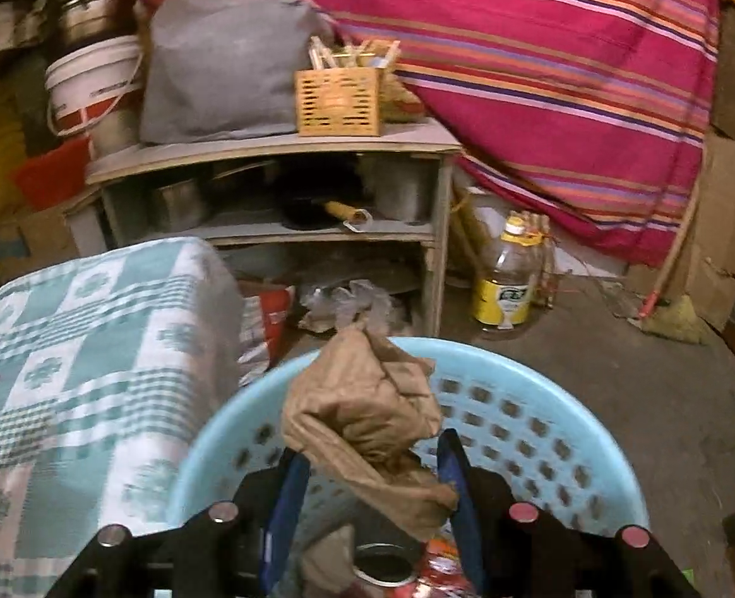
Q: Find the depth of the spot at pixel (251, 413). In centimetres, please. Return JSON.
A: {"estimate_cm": 21.7}
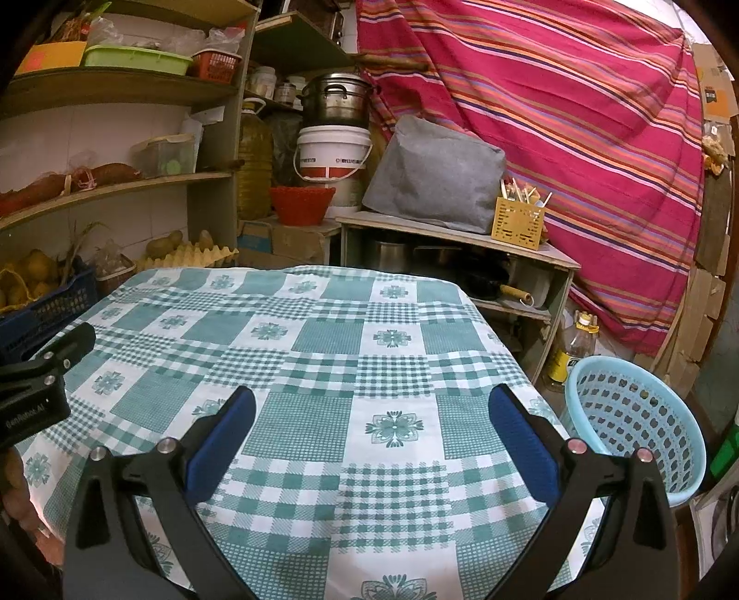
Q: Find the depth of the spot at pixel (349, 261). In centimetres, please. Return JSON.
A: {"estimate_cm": 96.0}
